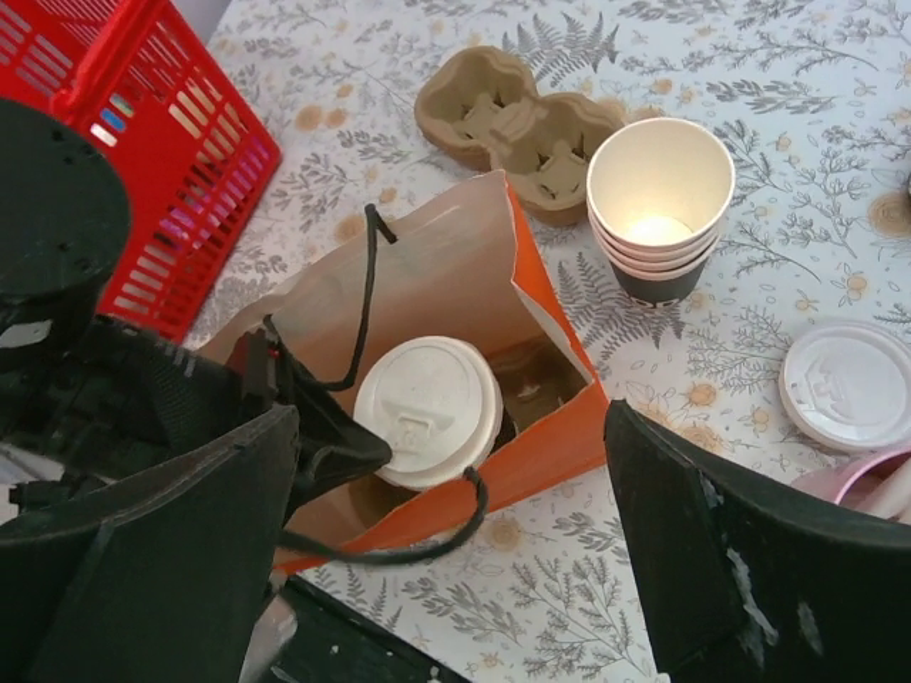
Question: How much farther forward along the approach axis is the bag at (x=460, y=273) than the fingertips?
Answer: 16.6 cm

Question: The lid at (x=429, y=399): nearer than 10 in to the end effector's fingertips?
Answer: yes

